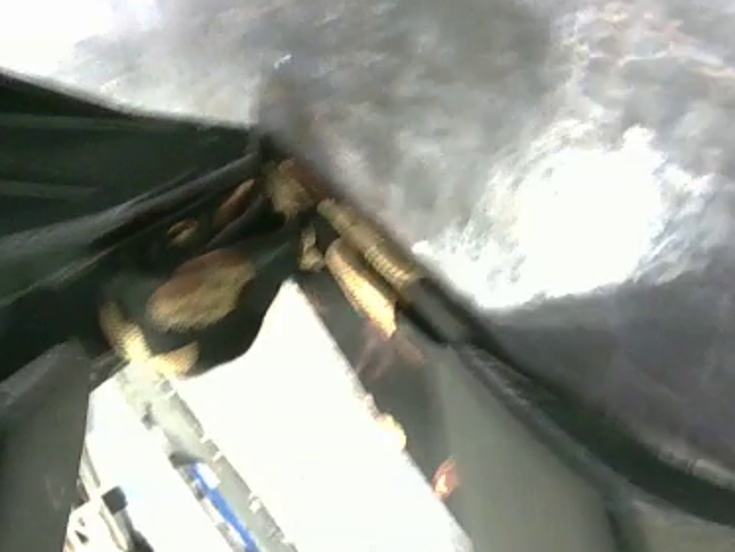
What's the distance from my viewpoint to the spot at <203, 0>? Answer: 16.7 cm
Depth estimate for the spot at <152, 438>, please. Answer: 47.9 cm
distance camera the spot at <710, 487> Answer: 8.7 cm
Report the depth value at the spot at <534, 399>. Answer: 11.7 cm
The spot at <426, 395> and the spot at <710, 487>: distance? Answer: 9.5 cm
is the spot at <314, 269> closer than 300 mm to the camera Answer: yes
